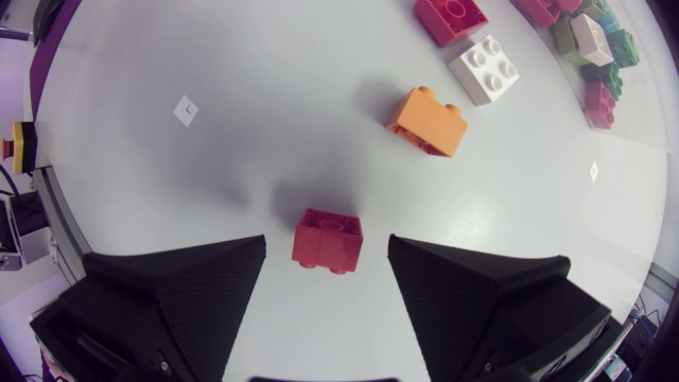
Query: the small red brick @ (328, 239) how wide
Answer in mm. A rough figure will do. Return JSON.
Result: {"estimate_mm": 31}
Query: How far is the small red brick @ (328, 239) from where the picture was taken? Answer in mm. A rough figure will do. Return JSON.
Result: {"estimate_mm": 108}
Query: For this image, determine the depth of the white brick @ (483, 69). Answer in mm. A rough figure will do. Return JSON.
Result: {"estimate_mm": 103}
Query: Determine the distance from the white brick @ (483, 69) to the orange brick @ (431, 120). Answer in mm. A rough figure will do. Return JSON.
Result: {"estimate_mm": 53}
